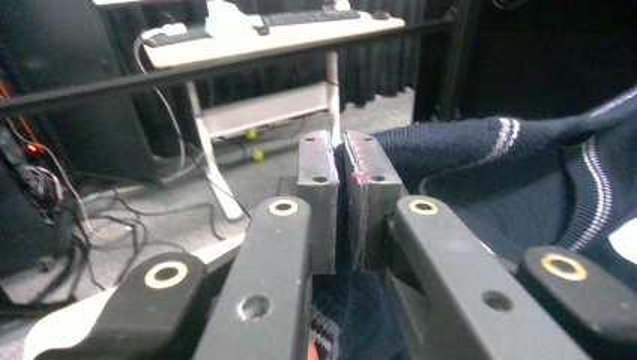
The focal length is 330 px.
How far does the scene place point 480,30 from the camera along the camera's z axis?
1.277 meters

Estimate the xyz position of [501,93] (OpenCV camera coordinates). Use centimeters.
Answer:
(68.8, -32.1, 120.9)

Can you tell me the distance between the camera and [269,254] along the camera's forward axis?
63 mm

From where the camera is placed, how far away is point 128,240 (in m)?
1.396

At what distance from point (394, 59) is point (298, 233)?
254.3 centimetres

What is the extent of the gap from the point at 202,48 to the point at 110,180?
95.1 centimetres

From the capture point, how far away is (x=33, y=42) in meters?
1.261

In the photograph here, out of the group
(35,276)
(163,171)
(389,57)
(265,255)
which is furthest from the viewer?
(389,57)

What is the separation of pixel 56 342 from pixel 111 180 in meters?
1.468

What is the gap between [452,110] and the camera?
139.0 cm

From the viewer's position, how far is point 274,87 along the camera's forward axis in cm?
205.8

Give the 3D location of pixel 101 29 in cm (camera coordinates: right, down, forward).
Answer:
(-77.0, -53.7, 115.0)

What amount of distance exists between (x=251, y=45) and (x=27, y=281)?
4.008 ft

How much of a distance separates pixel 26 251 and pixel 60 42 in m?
0.803

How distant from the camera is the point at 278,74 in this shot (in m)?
2.028

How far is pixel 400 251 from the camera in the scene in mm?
83

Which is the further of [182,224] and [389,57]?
[389,57]

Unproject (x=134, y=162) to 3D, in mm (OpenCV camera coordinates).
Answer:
(-849, -78, 1504)

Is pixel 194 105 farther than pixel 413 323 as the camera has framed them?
Yes

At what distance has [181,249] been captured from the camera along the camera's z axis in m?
1.350

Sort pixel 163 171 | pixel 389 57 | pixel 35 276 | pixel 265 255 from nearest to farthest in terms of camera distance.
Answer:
1. pixel 265 255
2. pixel 35 276
3. pixel 163 171
4. pixel 389 57

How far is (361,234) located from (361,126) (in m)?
2.121

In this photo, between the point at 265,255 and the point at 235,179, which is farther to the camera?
the point at 235,179
